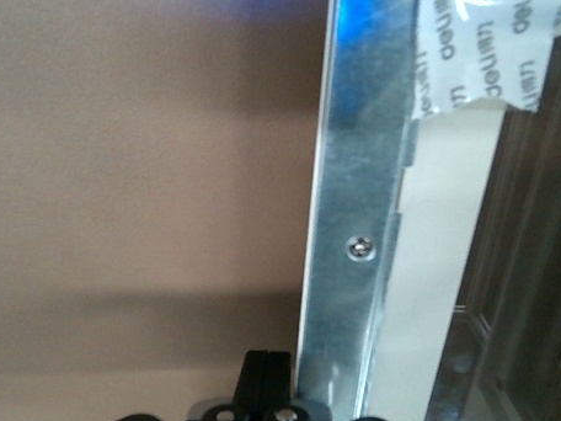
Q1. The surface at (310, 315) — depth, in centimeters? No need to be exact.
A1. 12 cm or so.

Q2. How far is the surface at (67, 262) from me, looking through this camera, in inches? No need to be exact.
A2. 6 in.

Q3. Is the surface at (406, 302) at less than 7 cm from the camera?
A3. no

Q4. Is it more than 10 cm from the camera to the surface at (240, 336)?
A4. yes

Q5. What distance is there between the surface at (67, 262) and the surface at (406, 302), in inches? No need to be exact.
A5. Approximately 4 in.

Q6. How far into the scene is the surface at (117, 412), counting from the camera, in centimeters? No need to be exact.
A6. That's 18 cm.

